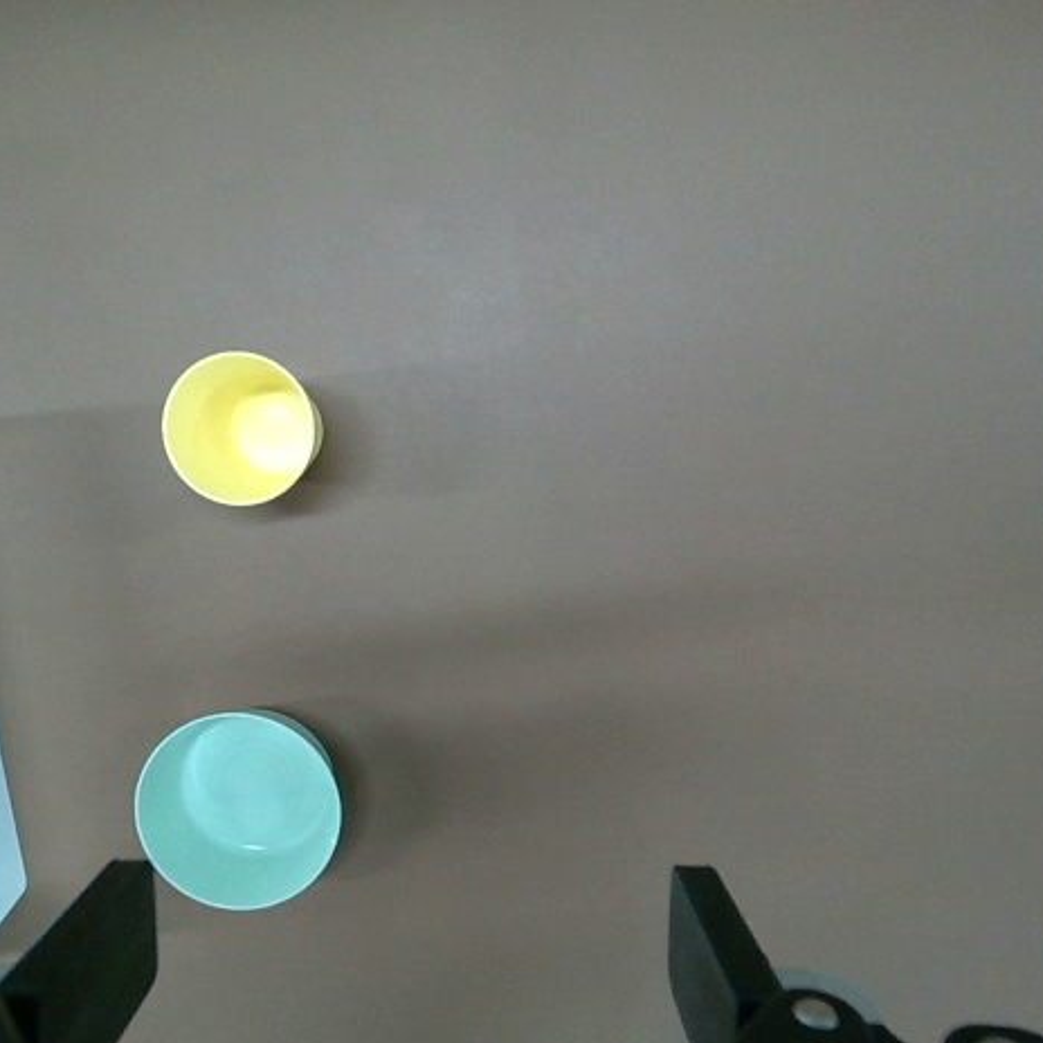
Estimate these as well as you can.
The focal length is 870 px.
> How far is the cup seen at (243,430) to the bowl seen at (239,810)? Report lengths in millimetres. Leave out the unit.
236
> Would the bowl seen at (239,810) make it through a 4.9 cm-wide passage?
Nope.
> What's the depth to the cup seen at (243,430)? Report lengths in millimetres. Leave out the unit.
509
